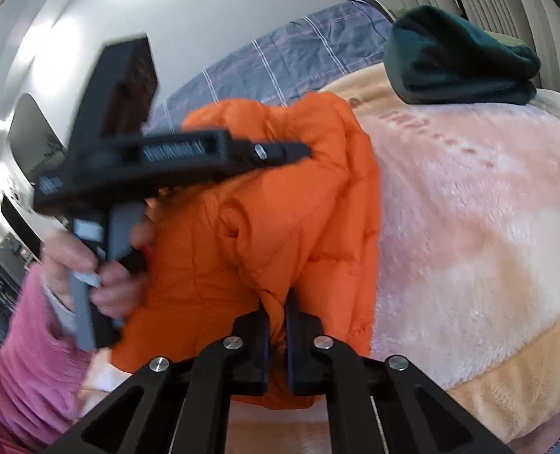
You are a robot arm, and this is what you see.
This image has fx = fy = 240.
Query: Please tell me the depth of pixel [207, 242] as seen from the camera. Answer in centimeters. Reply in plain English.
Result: Relative to the camera, pixel [207, 242] sits at a depth of 12.9 cm.
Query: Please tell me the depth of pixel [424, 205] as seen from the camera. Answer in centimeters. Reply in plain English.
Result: Relative to the camera, pixel [424, 205] sits at a depth of 15.4 cm.
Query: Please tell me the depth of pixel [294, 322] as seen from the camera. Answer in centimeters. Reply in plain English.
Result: Relative to the camera, pixel [294, 322] sits at a depth of 9.4 cm.
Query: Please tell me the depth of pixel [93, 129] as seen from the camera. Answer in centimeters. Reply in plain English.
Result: Relative to the camera, pixel [93, 129] sits at a depth of 8.6 cm.
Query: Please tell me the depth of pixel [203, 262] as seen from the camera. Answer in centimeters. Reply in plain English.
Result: Relative to the camera, pixel [203, 262] sits at a depth of 12.9 cm.
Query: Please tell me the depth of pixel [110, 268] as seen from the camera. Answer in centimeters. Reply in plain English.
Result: Relative to the camera, pixel [110, 268] sits at a depth of 11.8 cm.
